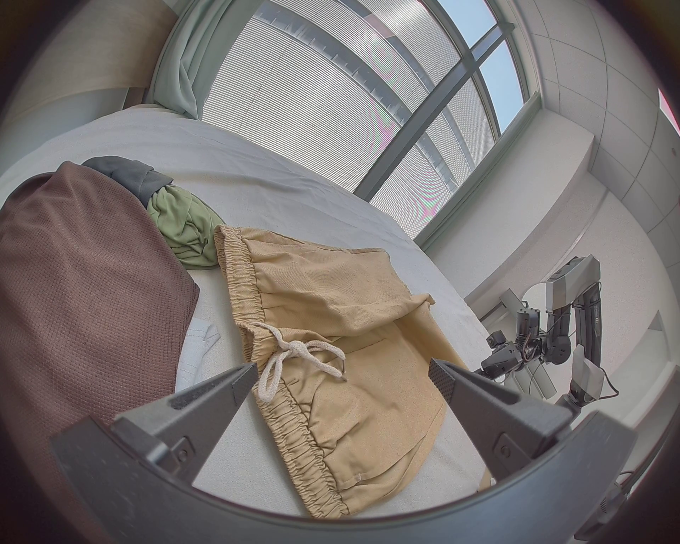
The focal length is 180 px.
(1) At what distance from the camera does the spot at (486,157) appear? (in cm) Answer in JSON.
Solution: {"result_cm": 143.7}
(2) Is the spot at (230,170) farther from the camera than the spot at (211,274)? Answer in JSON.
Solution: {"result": true}
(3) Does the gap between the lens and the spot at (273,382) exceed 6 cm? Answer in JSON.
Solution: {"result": true}
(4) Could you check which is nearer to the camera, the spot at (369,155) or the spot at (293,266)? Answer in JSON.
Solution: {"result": "spot at (293,266)"}
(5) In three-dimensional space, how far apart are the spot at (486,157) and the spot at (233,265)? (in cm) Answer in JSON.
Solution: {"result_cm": 246.1}
